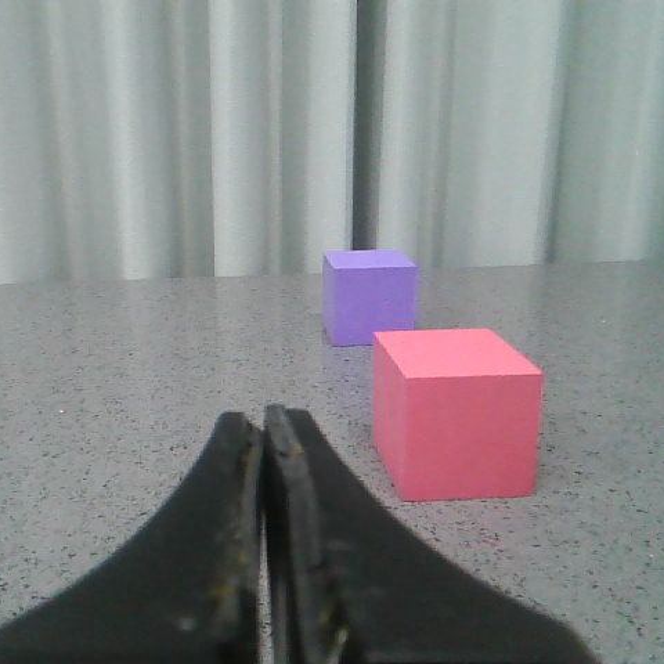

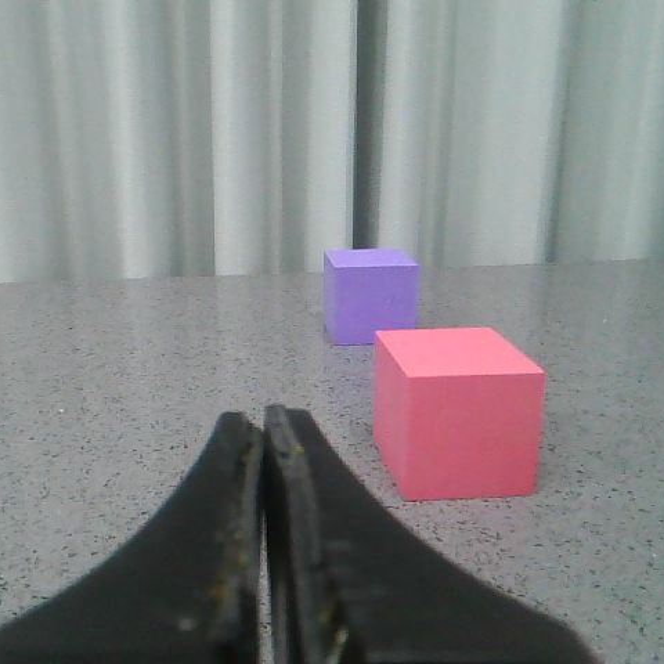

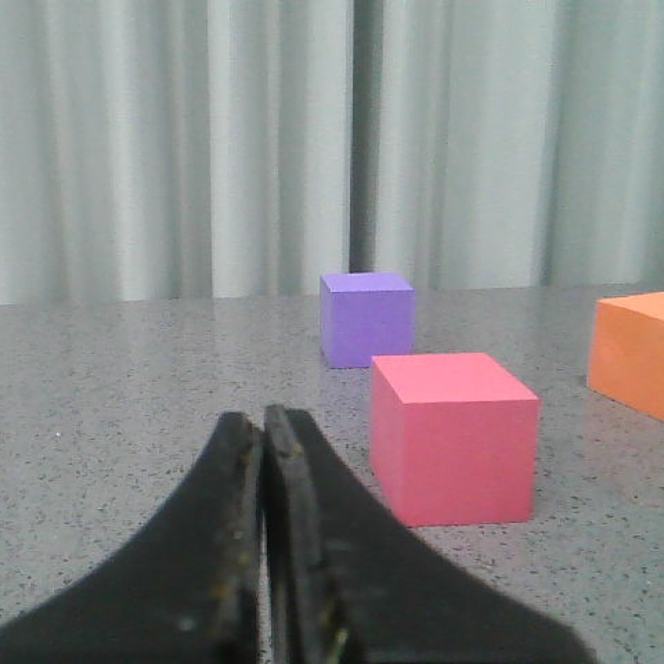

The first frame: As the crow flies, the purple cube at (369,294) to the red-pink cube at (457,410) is 20.7 cm.
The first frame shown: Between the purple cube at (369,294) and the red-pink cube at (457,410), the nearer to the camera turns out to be the red-pink cube.
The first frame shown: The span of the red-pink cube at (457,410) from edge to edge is 8.0 cm.
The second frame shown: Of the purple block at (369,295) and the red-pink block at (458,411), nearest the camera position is the red-pink block.
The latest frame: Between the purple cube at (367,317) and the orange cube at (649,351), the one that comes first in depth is the orange cube.
